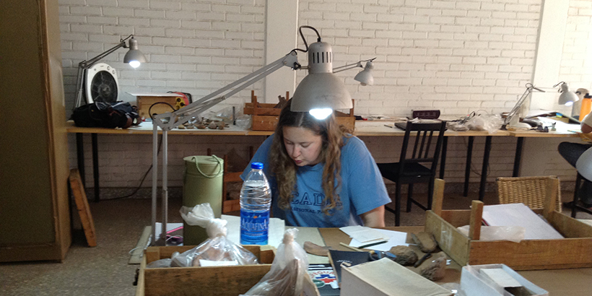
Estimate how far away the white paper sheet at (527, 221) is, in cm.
146.7
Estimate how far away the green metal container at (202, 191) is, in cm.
133.0
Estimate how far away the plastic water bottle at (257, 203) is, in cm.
139.6
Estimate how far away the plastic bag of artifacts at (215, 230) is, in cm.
108.4
